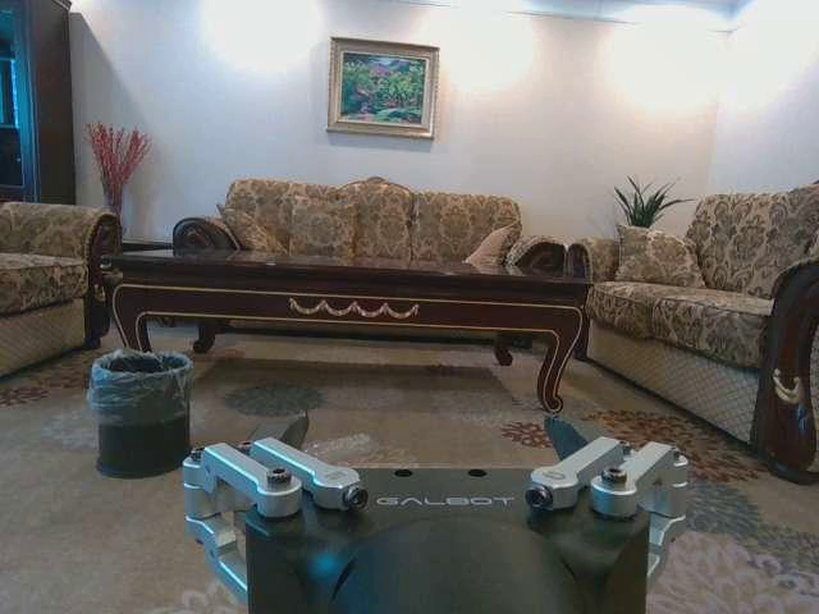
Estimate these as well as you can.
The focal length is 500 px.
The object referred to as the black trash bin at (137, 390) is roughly 33 cm long.
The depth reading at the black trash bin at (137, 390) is 120 cm.
